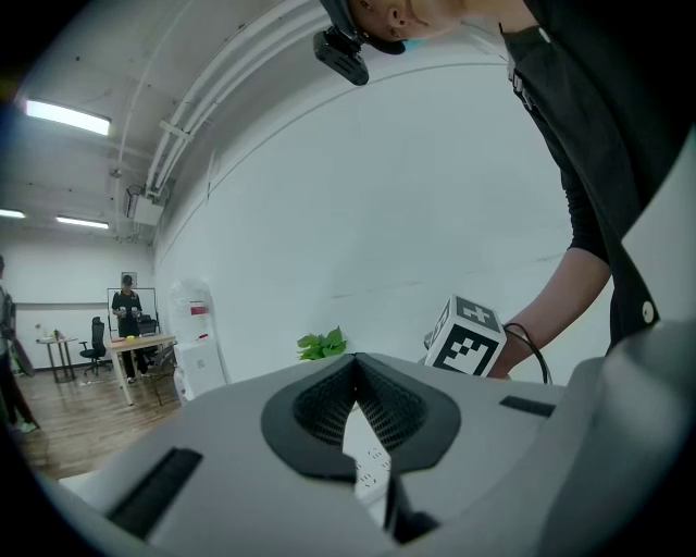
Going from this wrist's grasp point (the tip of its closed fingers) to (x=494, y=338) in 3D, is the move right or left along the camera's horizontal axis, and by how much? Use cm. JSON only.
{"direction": "right", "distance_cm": 13.4}

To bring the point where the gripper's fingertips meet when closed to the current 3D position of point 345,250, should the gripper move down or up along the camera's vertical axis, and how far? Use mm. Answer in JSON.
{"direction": "up", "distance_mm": 147}

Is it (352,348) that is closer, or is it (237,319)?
(352,348)

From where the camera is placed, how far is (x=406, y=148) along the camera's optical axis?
0.54 meters

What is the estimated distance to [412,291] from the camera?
521mm

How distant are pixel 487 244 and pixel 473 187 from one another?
0.20 metres

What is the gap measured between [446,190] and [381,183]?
23.9 centimetres

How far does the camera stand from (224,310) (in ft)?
3.12

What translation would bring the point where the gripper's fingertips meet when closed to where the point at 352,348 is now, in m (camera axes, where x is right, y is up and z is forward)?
(0.000, -0.226, 0.483)

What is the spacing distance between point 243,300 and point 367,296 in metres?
0.75

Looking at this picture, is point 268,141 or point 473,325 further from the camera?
point 268,141

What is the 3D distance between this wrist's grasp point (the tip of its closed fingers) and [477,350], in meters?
0.12

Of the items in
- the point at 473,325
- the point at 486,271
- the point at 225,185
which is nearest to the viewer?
the point at 473,325

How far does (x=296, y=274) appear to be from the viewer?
707 mm

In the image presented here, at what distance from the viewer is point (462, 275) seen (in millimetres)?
462

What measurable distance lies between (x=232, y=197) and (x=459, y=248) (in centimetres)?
139.9

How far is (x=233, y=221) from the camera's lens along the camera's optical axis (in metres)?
0.94

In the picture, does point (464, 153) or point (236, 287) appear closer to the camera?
point (464, 153)

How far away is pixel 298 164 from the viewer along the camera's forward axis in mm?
738

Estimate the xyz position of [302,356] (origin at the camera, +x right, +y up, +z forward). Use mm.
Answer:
(-170, -288, 537)

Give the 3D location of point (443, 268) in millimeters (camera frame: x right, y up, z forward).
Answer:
(297, 23, 488)

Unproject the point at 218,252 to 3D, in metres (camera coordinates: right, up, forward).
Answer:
(-0.973, 0.165, 1.009)

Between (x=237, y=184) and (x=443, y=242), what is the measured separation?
1.33 meters

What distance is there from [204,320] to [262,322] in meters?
0.68

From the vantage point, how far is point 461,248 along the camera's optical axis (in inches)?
18.34

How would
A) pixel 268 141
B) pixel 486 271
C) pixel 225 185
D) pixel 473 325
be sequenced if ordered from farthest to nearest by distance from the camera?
pixel 225 185 → pixel 268 141 → pixel 486 271 → pixel 473 325

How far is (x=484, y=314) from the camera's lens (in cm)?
15.7
